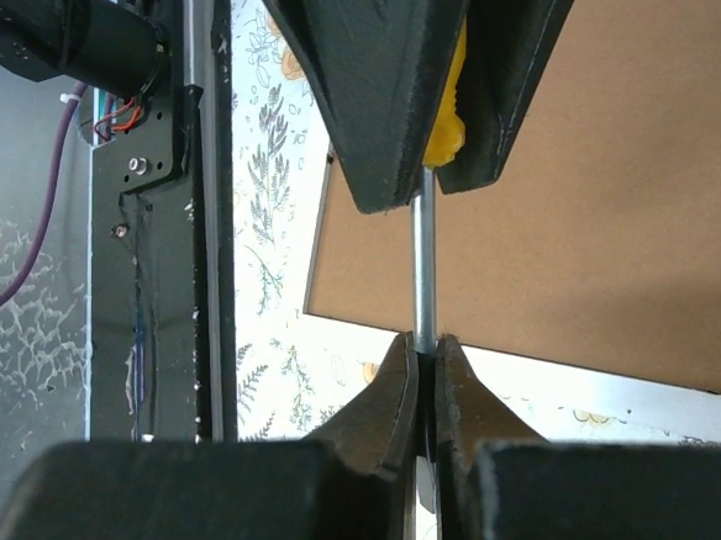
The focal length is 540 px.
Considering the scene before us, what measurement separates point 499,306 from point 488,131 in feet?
0.512

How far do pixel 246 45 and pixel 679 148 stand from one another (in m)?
0.308

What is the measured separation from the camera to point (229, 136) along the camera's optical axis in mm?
401

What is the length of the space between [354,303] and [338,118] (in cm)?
19.8

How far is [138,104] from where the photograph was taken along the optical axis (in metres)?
0.438

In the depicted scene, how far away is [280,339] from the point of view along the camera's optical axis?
347mm

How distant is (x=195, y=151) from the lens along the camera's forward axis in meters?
0.418

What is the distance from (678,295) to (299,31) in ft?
0.592

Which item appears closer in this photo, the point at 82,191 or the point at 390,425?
the point at 390,425

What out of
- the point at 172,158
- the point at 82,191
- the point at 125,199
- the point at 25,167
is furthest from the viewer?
the point at 25,167

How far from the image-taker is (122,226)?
0.444m

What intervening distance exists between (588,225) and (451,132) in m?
0.151

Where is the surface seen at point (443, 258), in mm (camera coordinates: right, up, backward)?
(42, 6, -264)

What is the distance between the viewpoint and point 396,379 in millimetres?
107

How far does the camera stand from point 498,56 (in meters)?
0.094

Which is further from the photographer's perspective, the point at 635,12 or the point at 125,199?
the point at 125,199

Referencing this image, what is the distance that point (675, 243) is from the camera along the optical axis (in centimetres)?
20.3

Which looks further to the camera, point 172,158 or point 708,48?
point 172,158

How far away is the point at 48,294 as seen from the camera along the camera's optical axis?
1.656 ft

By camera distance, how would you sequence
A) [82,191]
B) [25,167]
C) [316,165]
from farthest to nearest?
1. [25,167]
2. [82,191]
3. [316,165]

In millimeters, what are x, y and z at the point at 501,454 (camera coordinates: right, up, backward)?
(9, -12, -32)

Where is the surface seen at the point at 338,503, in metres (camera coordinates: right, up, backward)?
(-0.001, -0.017, -0.039)

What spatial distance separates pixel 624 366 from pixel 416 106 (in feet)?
0.568
